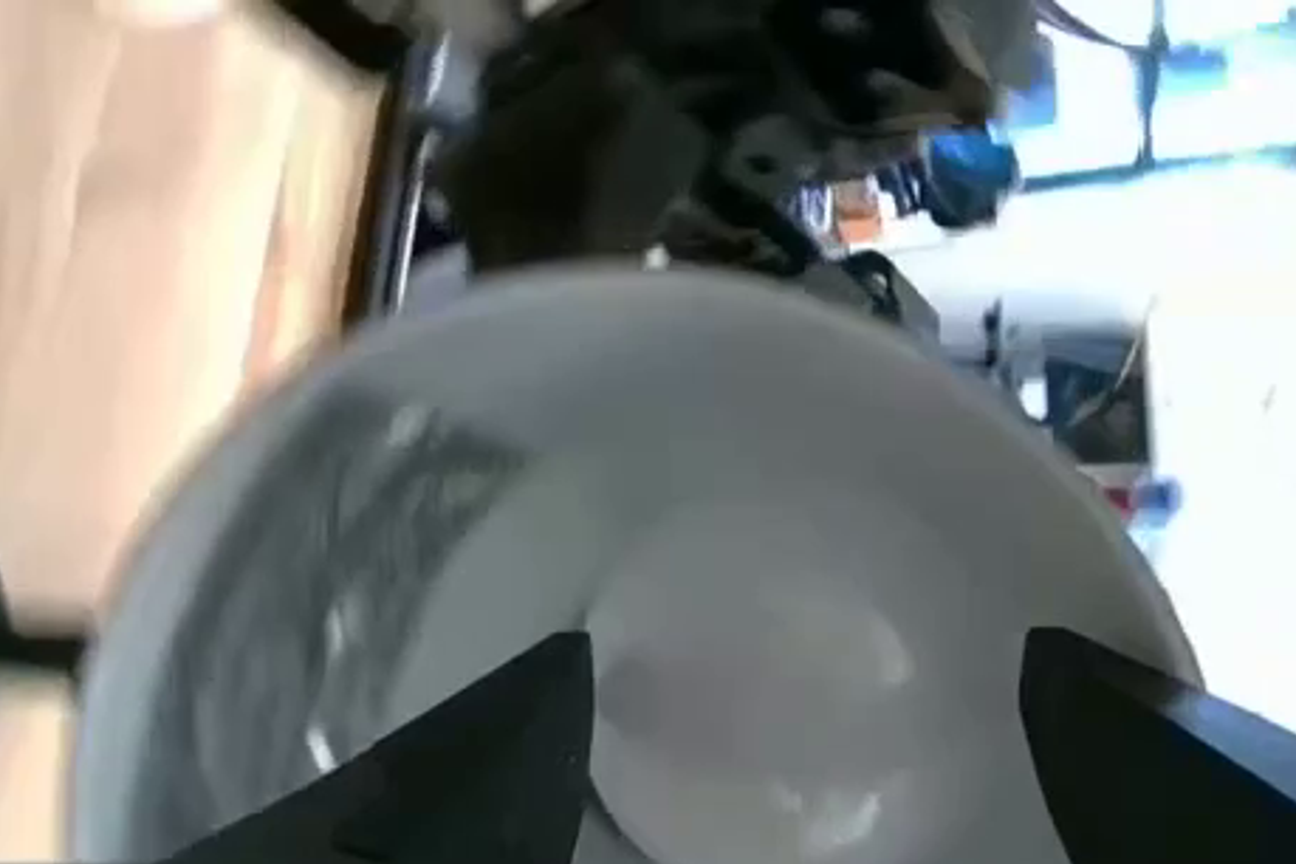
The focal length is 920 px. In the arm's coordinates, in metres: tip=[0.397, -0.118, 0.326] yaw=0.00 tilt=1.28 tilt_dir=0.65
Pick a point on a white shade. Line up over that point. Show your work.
White shade: at (320, 566)
Spot straight below the gripper: (429, 678)
Error right in the picture ≈ -0.017 m
Error up in the picture ≈ 0.013 m
Picture right, in the arm's axes = (cos(yaw), sin(yaw)) = (cos(0.00), sin(0.00)) = (1.000, 0.000)
Picture up, in the arm's axes = (-sin(yaw), cos(yaw)) = (0.000, 1.000)
Move = error right × picture right + error up × picture up = -0.017 × (1.000, 0.000) + 0.013 × (0.000, 1.000) = (-0.017, 0.013) m
Target = tip + move = (0.397, -0.118) + (-0.017, 0.013) = (0.380, -0.105) m
Length of the move = √((-0.017)² + 0.013²) = 0.021 m
Lined up already (within 0.02 m)? 0.021 ≥ 0.02, so no
